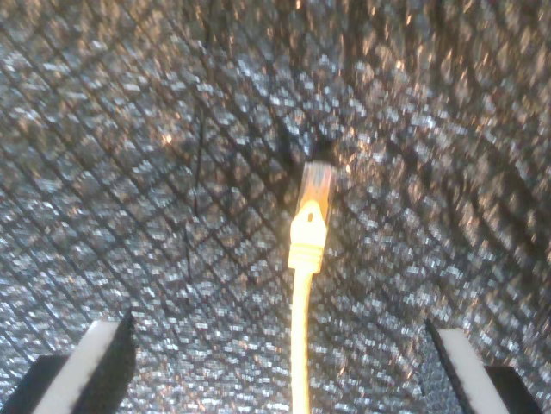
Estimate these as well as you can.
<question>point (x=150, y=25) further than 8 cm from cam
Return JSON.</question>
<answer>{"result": true}</answer>
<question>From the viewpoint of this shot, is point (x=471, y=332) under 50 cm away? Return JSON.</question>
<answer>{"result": true}</answer>
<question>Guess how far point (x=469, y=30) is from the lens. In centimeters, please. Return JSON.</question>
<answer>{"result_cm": 17.8}</answer>
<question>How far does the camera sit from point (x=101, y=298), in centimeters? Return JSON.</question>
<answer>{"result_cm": 18.9}</answer>
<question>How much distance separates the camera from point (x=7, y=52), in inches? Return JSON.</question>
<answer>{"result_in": 6.7}</answer>
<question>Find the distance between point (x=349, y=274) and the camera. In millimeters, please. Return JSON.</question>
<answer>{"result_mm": 193}</answer>
